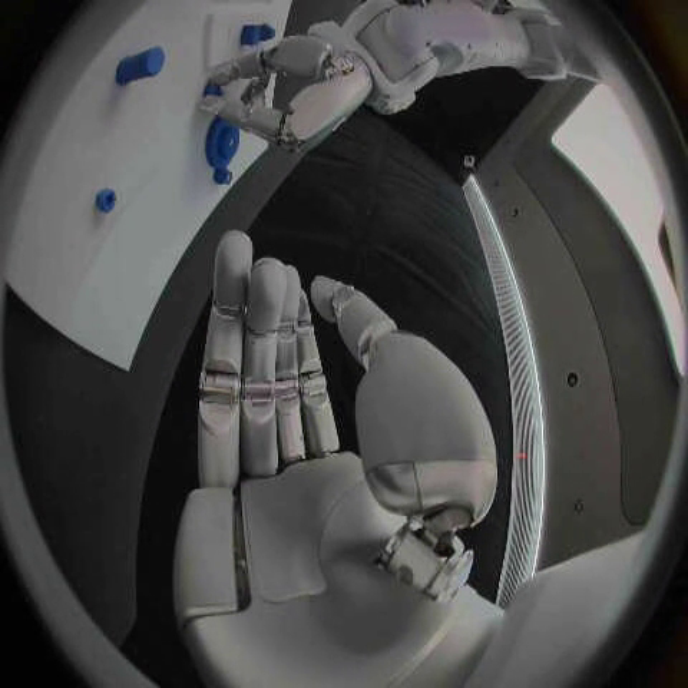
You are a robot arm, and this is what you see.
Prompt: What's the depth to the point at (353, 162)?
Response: 1.42 m

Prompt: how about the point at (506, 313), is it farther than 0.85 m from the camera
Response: Yes

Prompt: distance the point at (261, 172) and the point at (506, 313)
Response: 1.97 m

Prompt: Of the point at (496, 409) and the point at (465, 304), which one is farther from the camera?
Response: The point at (465, 304)

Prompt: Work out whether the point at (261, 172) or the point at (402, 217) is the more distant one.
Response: The point at (402, 217)

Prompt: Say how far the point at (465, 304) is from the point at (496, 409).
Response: 0.66 m

